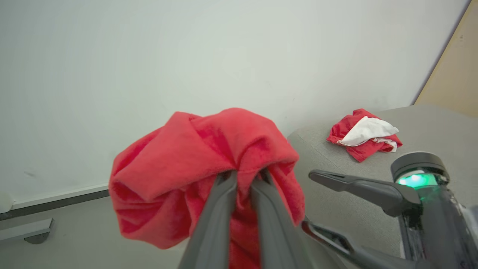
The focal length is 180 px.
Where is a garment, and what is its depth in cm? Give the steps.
Location: (362, 133)
Endpoints: (353, 156), (379, 118)
Apparent span = sqrt((379 - 353)^2 + (156 - 118)^2) = 46 px
Actual span ≈ 12.7 cm
Depth = focal length * actual span / apparent span = 180 * 12.7 / 46 = 49.7 cm
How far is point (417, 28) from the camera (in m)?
0.98
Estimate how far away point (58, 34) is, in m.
0.45
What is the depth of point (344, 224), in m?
0.49
